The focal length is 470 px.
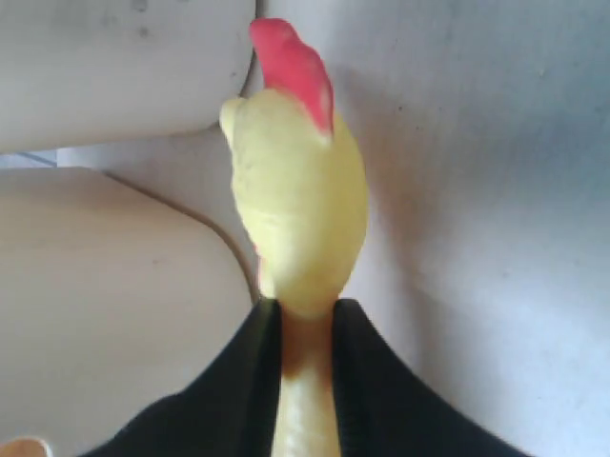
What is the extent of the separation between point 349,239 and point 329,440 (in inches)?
1.92

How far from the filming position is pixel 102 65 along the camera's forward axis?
0.140 m

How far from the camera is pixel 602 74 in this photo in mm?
98

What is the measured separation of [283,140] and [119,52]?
74mm

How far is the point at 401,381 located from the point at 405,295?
2.70 inches

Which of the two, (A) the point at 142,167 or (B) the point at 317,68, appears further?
(A) the point at 142,167

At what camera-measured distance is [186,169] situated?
23.5 centimetres

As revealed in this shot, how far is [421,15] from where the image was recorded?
126mm

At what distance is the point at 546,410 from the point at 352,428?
6.5cm

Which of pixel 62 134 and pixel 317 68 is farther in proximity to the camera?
pixel 62 134

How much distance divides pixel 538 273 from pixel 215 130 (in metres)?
0.143

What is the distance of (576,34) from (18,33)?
132mm

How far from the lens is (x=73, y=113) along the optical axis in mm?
148

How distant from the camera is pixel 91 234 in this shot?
0.625ft

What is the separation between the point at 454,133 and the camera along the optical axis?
0.410 ft

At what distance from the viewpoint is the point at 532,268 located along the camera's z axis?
0.116m

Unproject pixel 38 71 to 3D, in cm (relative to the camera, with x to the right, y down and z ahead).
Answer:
(-7.3, -3.7, 13.0)

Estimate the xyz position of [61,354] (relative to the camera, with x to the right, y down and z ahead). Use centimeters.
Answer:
(-7.4, 4.5, 14.6)

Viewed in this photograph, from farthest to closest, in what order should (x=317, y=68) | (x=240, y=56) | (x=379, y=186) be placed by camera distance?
(x=240, y=56), (x=379, y=186), (x=317, y=68)

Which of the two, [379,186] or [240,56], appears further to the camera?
[240,56]

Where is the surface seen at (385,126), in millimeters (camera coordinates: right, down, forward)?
(25, -24, 141)

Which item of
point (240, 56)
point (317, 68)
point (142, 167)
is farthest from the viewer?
point (142, 167)

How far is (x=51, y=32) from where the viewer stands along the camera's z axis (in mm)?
126
